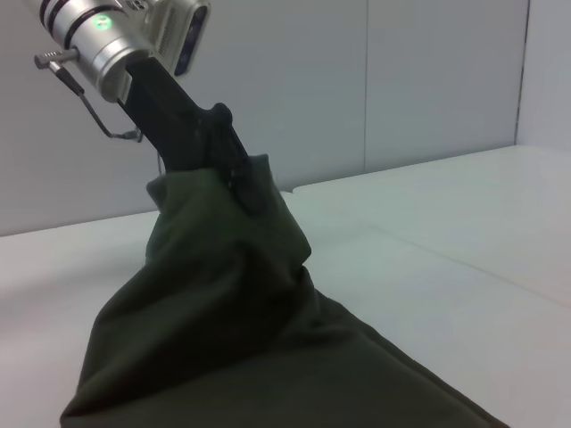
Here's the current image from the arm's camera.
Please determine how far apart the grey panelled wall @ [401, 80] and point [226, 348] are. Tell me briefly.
Somewhere around 73.2 cm.

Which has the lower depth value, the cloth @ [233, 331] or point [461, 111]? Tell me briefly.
The cloth @ [233, 331], by the look of it.

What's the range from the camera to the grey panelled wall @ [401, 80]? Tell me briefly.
It's roughly 100.5 cm from the lens.

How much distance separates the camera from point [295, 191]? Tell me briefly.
90.9 cm, roughly.

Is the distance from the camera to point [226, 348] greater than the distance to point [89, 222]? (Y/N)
N

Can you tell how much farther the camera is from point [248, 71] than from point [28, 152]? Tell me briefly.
I'd say 12.2 cm.

